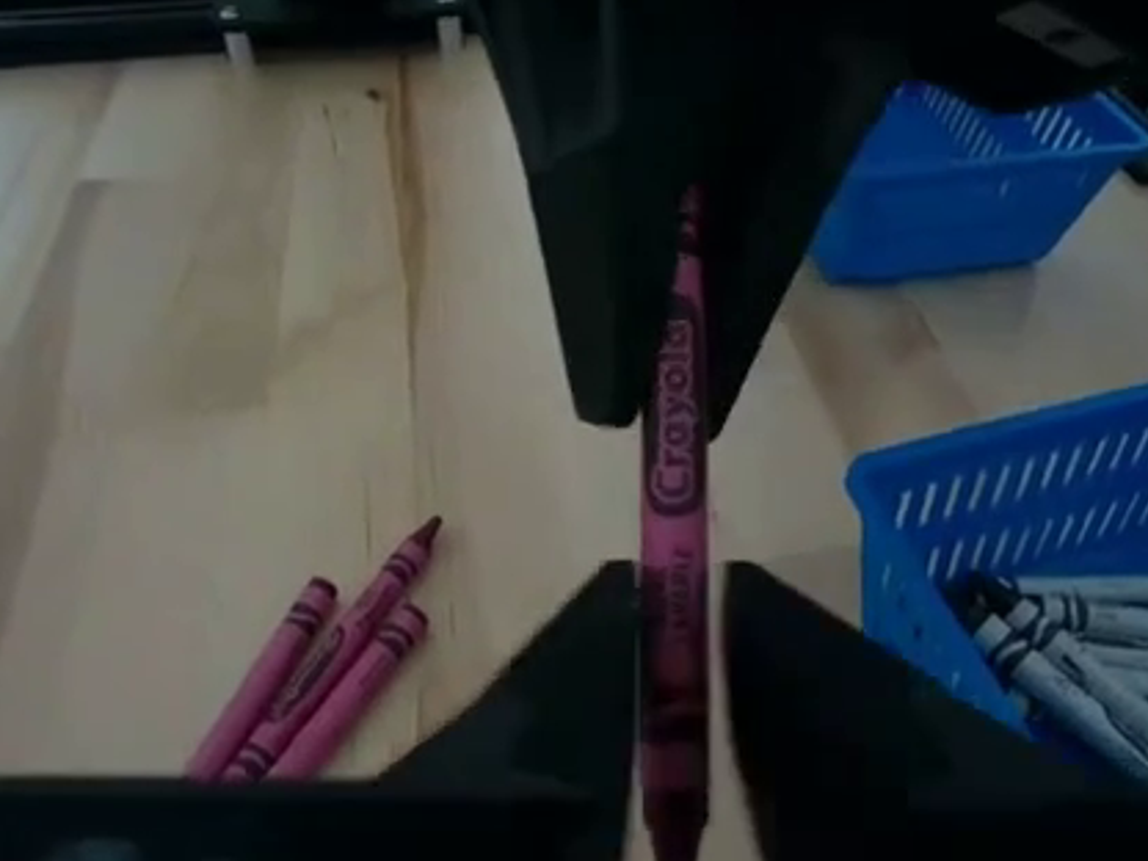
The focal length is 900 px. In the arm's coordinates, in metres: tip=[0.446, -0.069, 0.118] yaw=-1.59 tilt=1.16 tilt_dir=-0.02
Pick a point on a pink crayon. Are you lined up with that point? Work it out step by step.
Pink crayon: pixel (674, 473)
Where the gripper would land, going straight down: (687, 608)
Gap right in the image ~ -0.001 m
Gap up in the image ~ 0.009 m
Image right, in the arm's axes = (cos(yaw), sin(yaw)) = (cos(-1.59), sin(-1.59)) = (-0.019, -1.000)
Image up, in the arm's axes = (-sin(yaw), cos(yaw)) = (1.000, -0.019)
Move = gap right * image right + gap up * image up = -0.001 * (-0.019, -1.000) + 0.009 * (1.000, -0.019) = (0.009, 0.001) m
Target = tip + move = (0.446, -0.069) + (0.009, 0.001) = (0.455, -0.068) m
Distance to move = sqrt(0.009**2 + 0.001**2) = 0.009 m
Lined up (within 0.02 m)? 0.009 < 0.02, so yes
